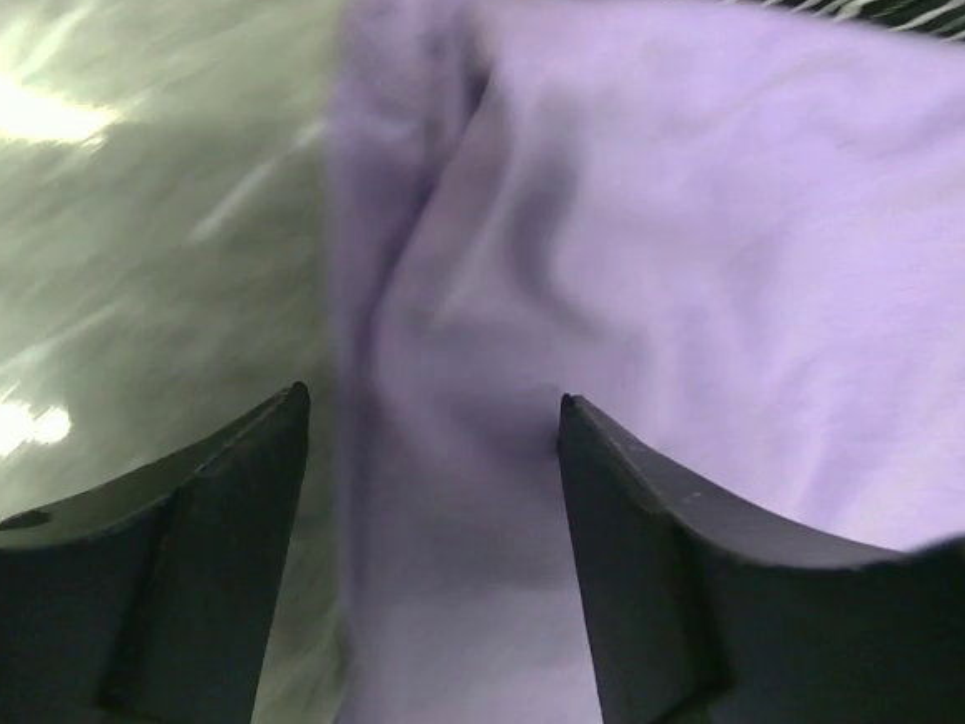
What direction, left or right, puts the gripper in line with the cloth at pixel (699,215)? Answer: For the cloth at pixel (699,215), it's right.
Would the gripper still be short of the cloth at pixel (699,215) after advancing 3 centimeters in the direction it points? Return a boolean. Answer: True
